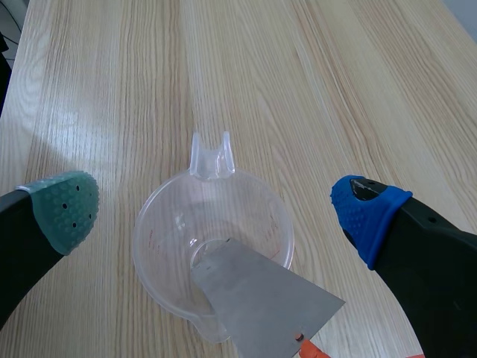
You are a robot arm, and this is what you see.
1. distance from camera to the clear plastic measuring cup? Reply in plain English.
27.6 cm from the camera.
